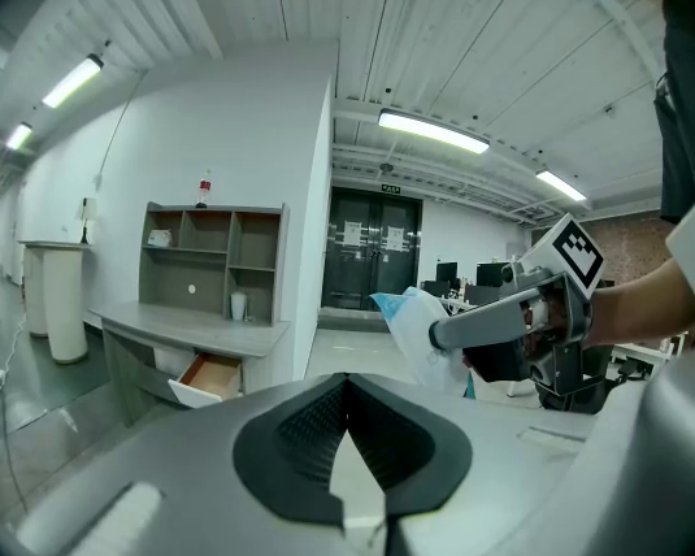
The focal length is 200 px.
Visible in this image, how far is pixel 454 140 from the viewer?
5.495 feet

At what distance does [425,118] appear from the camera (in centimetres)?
150.2

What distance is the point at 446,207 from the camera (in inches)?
153.53

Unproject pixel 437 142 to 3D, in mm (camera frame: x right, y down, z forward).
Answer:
(1265, -1924, 2317)

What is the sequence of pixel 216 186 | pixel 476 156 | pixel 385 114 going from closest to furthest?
pixel 216 186, pixel 385 114, pixel 476 156

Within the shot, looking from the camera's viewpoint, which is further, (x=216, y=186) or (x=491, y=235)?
(x=491, y=235)

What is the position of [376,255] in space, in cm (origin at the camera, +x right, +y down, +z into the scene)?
(57.7, -46.2, 392.3)

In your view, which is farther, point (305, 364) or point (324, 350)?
point (324, 350)

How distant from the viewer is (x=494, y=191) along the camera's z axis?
3000mm

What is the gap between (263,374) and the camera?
831 mm

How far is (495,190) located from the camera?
2972 millimetres

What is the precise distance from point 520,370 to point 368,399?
18.5 cm

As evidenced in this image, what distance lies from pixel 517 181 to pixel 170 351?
15.758 ft

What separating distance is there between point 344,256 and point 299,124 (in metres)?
2.919

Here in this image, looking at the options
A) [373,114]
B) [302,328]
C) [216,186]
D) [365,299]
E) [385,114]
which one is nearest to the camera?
[216,186]

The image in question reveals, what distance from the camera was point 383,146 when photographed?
2.596 m

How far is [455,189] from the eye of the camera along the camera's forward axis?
3569 mm

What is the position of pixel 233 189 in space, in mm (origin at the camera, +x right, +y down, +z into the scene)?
(-661, -517, 989)

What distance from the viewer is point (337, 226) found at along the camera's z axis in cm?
385.1

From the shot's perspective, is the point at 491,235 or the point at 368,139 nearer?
the point at 368,139

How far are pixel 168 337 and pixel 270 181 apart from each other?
92.2cm

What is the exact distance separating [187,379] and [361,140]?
320.6cm

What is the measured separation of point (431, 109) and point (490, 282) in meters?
2.186
